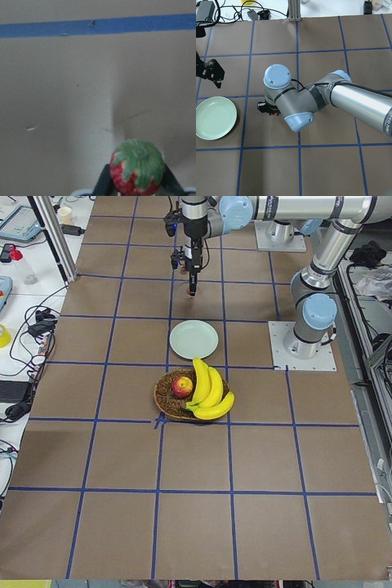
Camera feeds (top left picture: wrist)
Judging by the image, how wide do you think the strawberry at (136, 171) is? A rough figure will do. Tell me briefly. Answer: Just about 3cm.
